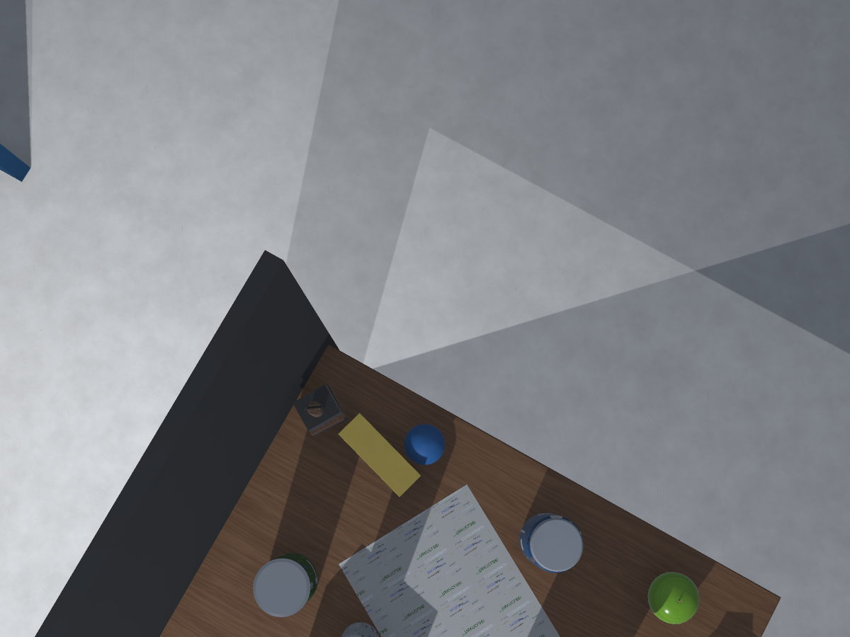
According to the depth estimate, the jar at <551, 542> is 4.5 ft from the camera.
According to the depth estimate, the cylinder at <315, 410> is 4.6 ft from the camera.
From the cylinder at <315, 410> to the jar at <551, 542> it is 1.1 ft.
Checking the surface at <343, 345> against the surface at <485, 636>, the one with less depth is the surface at <485, 636>.
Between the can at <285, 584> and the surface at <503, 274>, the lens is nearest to the can at <285, 584>.
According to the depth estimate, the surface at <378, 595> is 4.9 ft from the camera.
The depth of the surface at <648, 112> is 7.5 ft.
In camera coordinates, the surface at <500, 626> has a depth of 4.9 ft.
